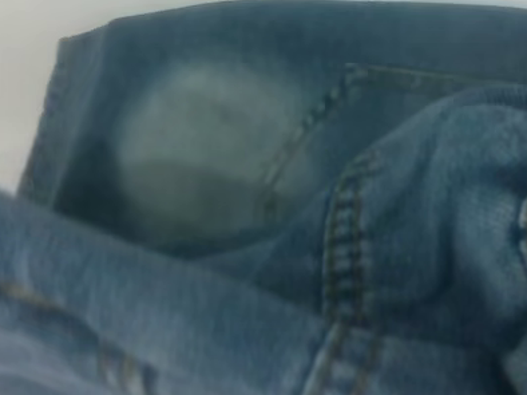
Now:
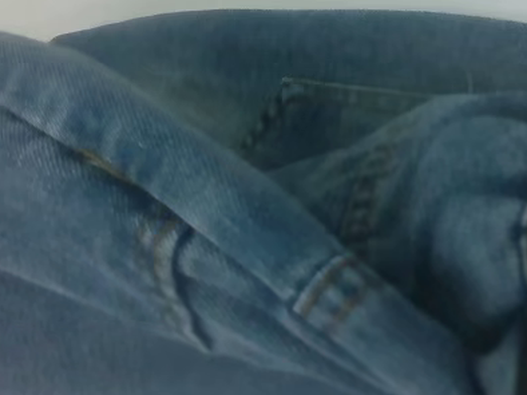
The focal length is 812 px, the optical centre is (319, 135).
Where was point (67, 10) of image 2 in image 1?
out of view
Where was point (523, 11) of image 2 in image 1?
out of view
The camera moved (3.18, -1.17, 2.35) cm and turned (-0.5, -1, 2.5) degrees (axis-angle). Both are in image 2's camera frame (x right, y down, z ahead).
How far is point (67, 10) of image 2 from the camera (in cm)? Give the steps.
Same point in image 1: out of view, so can't triangulate
Depth ≈ 55.1 cm
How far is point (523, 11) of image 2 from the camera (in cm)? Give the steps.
Same point in image 1: out of view, so can't triangulate
Depth ≈ 29.2 cm
